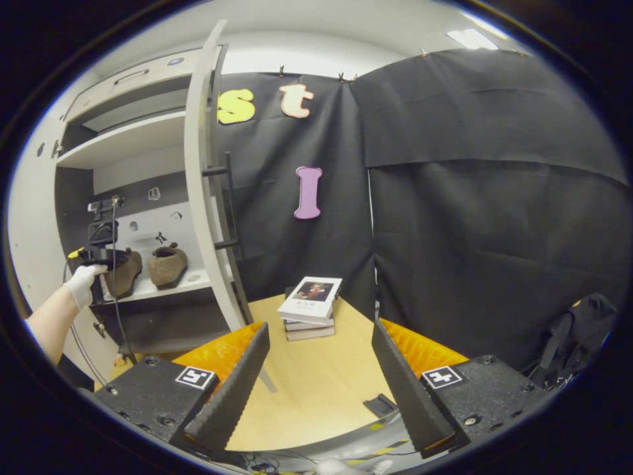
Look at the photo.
Depth check: which is nearer the camera, point <361, 138> or point <466, 284>? Answer in a sentence.
=> Point <466, 284> is in front.
Depth check: which is nearer the camera, point <439, 277> or point <467, 132>? Answer in a sentence.
=> Point <467, 132> is in front.
Depth check: which is nearer the camera, point <160, 345> or point <326, 87>? Answer in a sentence.
=> Point <160, 345> is in front.
Work out how far point <439, 277> is from point <467, 132>. [inches] Round it. Answer in a sentence.
=> The distance is about 31 inches.
What's the as-the-crow-flies distance from point <160, 345> to point <423, 282>? [inches] Round it. Tell me briefly.
=> About 49 inches, straight-line.
Report the point-to-point distance between point <466, 284> and point <361, 138>. [inches] Round it. Answer in a sentence.
=> It comes to 43 inches.
